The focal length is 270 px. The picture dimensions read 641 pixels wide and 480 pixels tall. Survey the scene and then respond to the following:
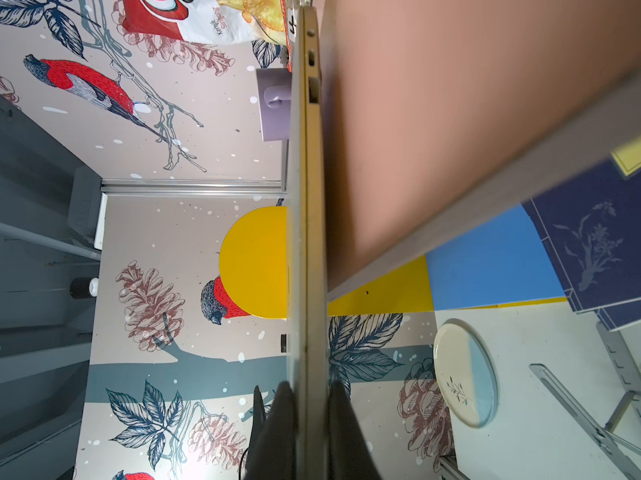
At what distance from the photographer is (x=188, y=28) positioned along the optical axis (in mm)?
274

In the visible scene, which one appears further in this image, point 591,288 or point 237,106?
point 237,106

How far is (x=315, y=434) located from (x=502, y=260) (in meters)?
0.378

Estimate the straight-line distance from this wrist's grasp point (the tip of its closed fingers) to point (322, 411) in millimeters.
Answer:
23

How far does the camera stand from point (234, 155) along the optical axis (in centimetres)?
69.3

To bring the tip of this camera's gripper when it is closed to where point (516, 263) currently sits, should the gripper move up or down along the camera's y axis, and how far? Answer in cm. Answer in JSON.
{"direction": "up", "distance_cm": 2.3}

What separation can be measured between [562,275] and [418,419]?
0.678 metres

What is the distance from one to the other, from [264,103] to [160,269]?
62.1 centimetres

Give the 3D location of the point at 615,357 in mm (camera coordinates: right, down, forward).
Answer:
(383, 143, 370)

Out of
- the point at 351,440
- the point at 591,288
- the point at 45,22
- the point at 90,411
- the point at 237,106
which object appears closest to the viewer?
the point at 351,440

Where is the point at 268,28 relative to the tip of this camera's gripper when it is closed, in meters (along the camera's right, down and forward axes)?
(-0.049, -0.248, 0.170)

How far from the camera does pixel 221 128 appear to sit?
600 millimetres

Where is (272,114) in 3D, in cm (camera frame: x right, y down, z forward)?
(-5.9, -14.3, 32.4)

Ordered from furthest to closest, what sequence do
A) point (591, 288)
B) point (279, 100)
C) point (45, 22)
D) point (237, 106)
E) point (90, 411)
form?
point (90, 411) → point (237, 106) → point (45, 22) → point (279, 100) → point (591, 288)

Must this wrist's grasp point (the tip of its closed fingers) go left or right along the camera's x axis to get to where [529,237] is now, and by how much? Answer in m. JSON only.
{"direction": "right", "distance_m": 0.246}

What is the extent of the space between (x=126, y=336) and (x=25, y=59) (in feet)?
1.928

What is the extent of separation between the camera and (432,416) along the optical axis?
2.582 feet

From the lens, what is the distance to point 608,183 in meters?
0.223

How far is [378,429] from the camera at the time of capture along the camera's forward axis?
2.478 feet

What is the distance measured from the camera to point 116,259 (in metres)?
0.727

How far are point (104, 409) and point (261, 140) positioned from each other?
0.741 meters

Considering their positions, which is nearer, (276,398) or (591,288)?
(276,398)

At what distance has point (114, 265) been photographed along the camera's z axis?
0.724 metres

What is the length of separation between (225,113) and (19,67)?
0.328 meters

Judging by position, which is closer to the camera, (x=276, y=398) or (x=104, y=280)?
(x=276, y=398)

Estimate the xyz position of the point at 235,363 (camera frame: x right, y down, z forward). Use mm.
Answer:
(-234, 313, 729)

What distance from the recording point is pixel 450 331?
0.694 metres
